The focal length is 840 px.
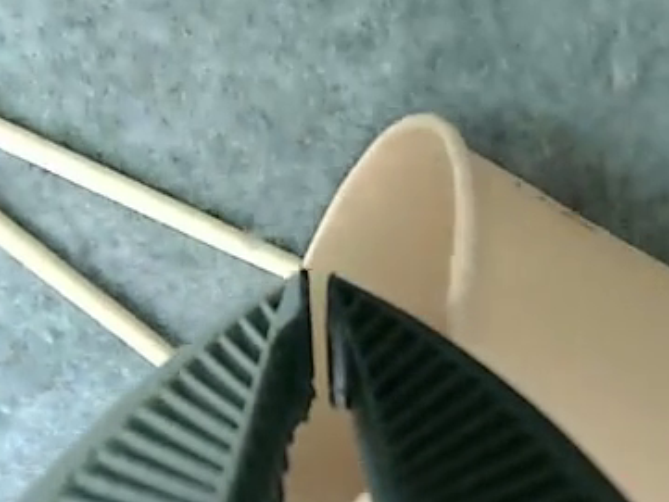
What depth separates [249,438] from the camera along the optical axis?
9.9cm

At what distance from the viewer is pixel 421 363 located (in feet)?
0.363

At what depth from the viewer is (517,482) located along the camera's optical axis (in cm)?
9.1

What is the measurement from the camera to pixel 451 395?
0.105 metres

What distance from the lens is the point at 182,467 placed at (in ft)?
0.310

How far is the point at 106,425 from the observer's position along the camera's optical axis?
0.333ft

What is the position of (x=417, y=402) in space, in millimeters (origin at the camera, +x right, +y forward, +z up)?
(10, 104, -18)

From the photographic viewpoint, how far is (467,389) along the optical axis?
0.105m

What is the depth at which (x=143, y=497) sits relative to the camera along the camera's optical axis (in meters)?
0.091

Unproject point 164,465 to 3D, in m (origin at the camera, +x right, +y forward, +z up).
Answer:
(-0.018, 0.095, -0.023)

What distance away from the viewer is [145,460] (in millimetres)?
96

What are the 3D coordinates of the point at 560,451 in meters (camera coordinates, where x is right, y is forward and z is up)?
(0.025, 0.094, -0.022)
